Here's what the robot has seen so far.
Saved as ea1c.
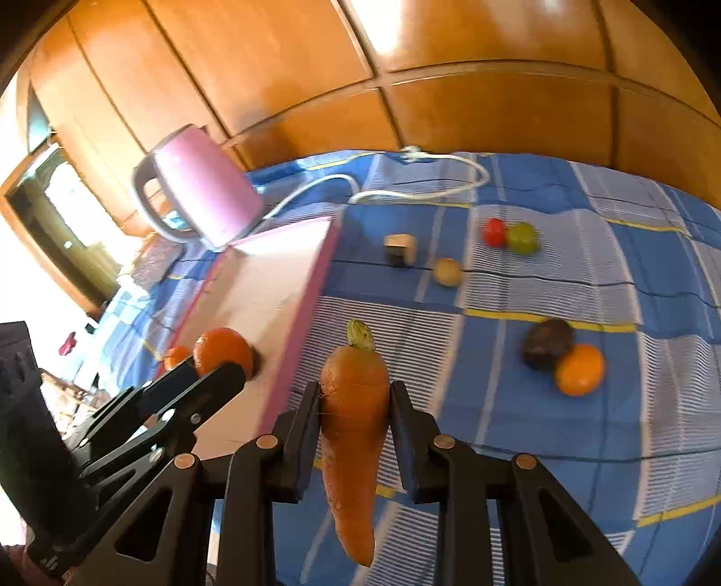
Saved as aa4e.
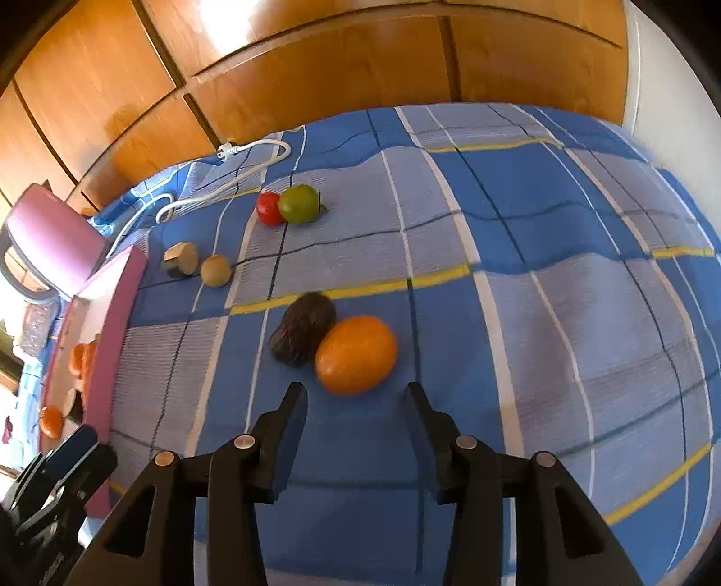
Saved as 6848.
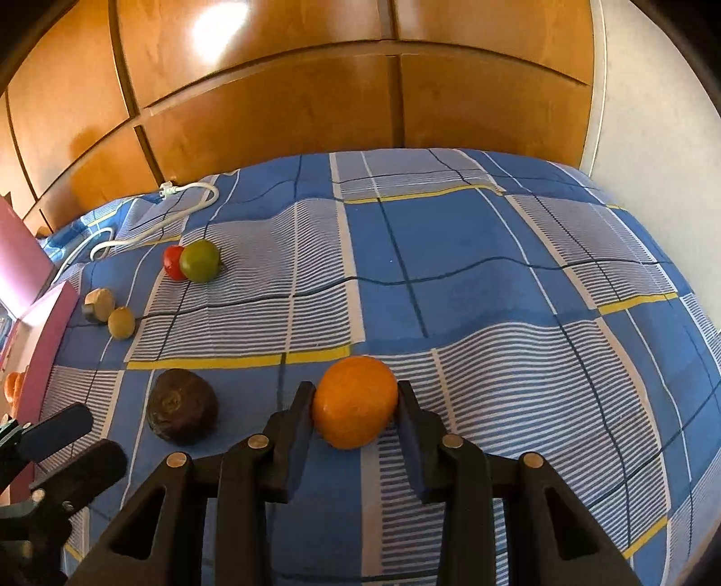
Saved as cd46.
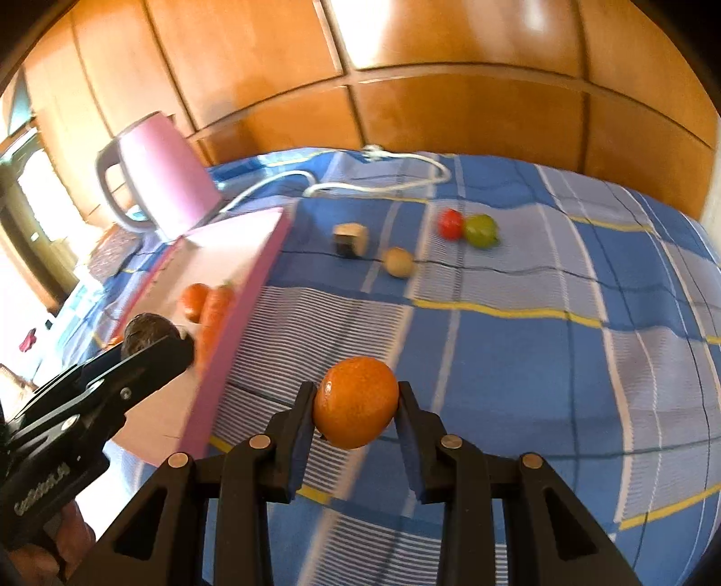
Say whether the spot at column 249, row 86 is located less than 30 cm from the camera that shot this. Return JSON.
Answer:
{"result": false}
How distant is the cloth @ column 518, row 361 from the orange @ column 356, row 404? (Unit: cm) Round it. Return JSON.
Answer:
{"result_cm": 13}
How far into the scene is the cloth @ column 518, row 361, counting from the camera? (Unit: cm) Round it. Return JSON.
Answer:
{"result_cm": 16}
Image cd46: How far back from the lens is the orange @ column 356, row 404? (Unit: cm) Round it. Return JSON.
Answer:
{"result_cm": 10}
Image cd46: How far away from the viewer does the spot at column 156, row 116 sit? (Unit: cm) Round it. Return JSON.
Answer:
{"result_cm": 28}
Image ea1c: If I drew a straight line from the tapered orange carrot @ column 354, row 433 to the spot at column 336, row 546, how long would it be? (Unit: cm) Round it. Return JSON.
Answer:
{"result_cm": 12}
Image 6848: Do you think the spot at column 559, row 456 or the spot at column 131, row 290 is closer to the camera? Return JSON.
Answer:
{"result": "spot at column 559, row 456"}
